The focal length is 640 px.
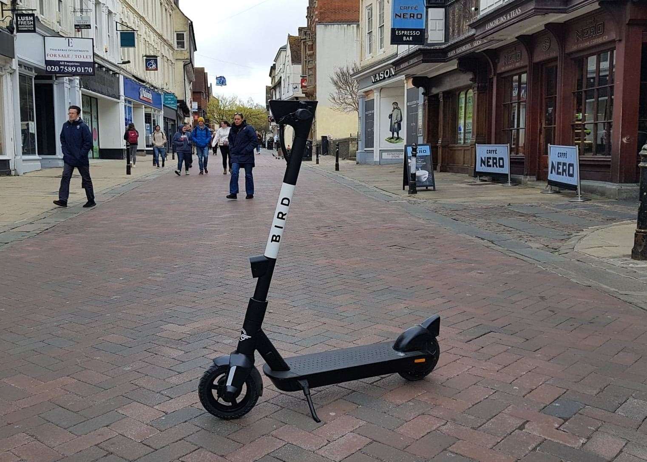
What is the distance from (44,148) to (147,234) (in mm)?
16864

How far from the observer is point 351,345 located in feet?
14.0

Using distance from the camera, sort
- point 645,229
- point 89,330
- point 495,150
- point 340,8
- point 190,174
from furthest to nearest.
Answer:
point 340,8, point 190,174, point 495,150, point 645,229, point 89,330

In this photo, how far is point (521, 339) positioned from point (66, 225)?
7.93 meters

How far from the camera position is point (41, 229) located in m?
9.59

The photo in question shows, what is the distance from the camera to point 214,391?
340 cm

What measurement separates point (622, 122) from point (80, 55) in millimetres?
16792

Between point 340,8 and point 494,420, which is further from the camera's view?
point 340,8

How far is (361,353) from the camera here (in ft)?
11.9

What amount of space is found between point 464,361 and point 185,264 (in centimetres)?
393

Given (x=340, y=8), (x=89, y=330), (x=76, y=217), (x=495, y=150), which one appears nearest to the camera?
(x=89, y=330)

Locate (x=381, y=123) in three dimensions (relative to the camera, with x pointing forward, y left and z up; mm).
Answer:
(30078, -2745, 5107)

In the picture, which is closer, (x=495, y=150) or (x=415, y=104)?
(x=495, y=150)

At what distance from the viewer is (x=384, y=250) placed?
26.0 feet

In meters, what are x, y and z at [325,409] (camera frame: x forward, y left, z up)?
(3.32, -0.01, -0.93)

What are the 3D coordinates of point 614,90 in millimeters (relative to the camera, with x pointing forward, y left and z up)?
(12109, -5533, 2671)

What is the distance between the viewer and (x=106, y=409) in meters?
3.33

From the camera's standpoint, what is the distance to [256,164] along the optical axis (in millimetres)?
31500

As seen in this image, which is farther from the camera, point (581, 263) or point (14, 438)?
point (581, 263)

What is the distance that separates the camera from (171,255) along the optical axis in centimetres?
763

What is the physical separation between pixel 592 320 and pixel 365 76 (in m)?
27.0

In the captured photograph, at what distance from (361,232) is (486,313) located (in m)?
4.44

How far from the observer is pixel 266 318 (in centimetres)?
497
